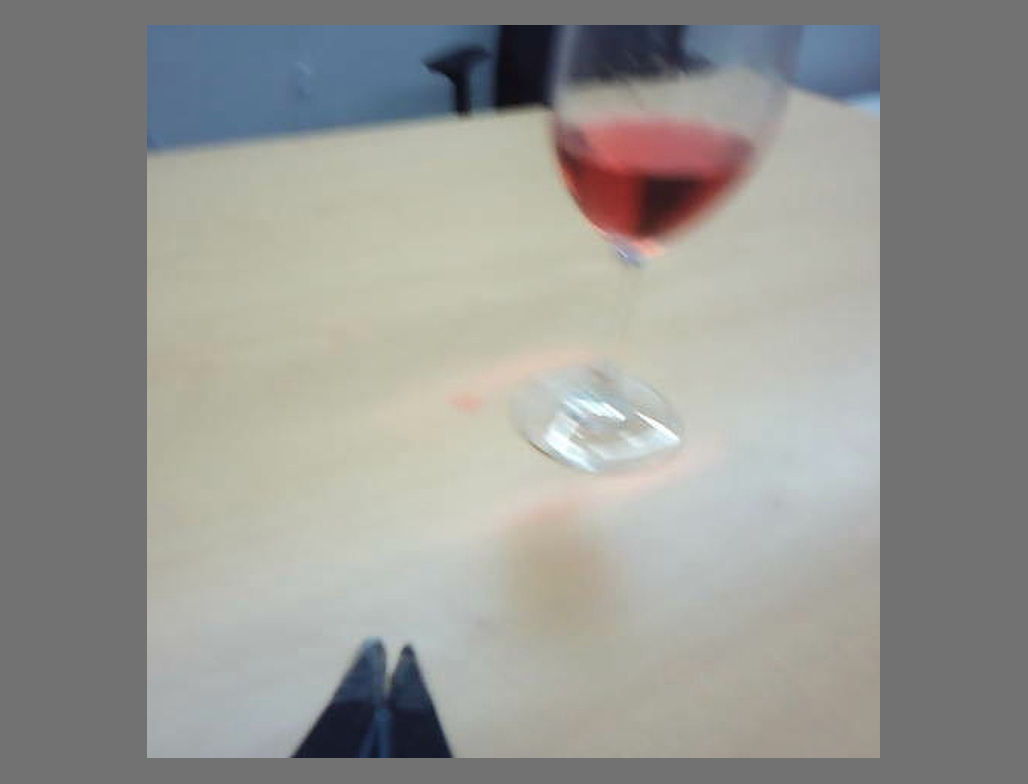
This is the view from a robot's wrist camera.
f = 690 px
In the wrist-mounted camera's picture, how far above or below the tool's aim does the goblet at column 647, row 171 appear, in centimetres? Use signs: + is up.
3.7
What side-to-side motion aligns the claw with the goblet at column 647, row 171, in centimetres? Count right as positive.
6.4
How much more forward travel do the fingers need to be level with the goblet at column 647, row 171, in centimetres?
15.0
